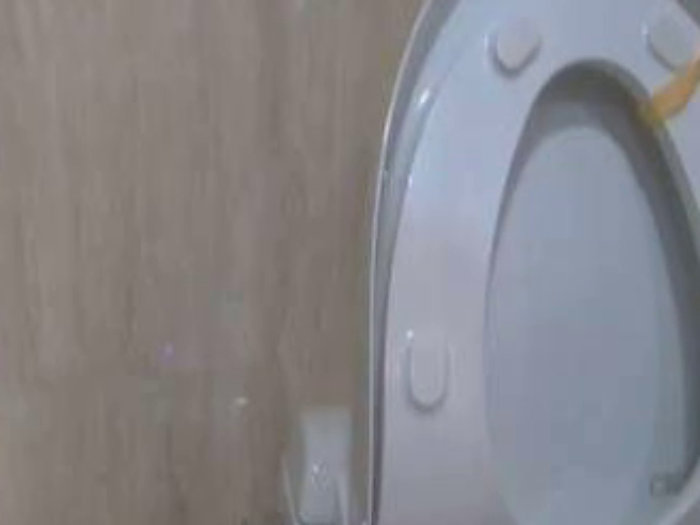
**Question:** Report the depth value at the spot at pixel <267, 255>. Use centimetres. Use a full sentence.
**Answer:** The camera sees the spot at pixel <267, 255> at a depth of 82.3 cm.

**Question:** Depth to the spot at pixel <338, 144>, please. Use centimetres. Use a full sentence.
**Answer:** Seen from the camera, the spot at pixel <338, 144> lies at a depth of 83.1 cm.

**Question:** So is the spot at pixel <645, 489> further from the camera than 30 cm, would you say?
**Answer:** Yes.

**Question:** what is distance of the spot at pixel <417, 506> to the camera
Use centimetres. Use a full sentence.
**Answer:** In camera coordinates, the spot at pixel <417, 506> has a depth of 53.9 cm.

